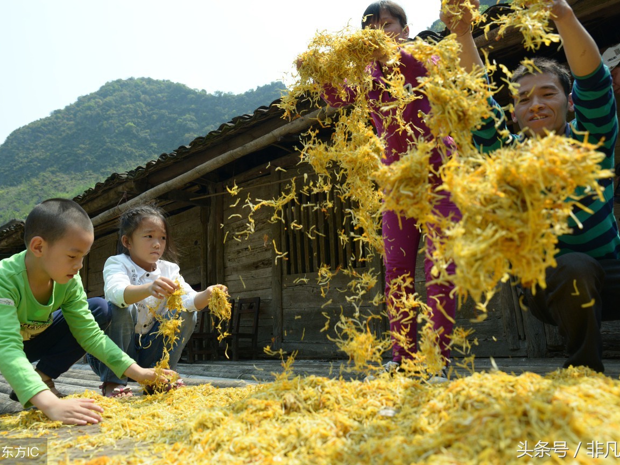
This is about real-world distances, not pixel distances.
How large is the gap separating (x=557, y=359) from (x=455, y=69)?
328 cm

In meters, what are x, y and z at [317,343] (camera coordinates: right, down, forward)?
(0.11, 1.54, 6.41)

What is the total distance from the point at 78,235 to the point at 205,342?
5.83 m

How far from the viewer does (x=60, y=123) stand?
5247cm

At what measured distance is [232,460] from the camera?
1.39 metres

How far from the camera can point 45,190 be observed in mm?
40506

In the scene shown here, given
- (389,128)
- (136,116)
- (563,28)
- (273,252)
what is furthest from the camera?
(136,116)

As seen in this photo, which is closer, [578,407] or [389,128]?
[578,407]

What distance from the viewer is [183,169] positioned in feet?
23.9

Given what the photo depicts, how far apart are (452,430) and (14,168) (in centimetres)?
5348

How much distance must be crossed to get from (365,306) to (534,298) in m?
3.73

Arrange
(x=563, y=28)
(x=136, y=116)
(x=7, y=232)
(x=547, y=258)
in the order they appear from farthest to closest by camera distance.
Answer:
(x=136, y=116), (x=7, y=232), (x=563, y=28), (x=547, y=258)

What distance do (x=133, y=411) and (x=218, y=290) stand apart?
86 cm

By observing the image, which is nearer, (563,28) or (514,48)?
(563,28)

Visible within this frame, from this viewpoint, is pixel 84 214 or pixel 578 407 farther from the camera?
pixel 84 214

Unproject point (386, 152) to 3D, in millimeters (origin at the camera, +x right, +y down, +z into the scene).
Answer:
(430, -448, 2573)

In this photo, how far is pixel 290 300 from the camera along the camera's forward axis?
22.4 ft

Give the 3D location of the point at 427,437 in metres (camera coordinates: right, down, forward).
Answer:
(0.33, 0.57, 1.27)

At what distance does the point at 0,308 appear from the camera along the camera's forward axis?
2377 millimetres

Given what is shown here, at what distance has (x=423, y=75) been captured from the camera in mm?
2487

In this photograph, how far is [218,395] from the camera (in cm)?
256

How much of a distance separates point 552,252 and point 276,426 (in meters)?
1.05

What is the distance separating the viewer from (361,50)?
257 cm
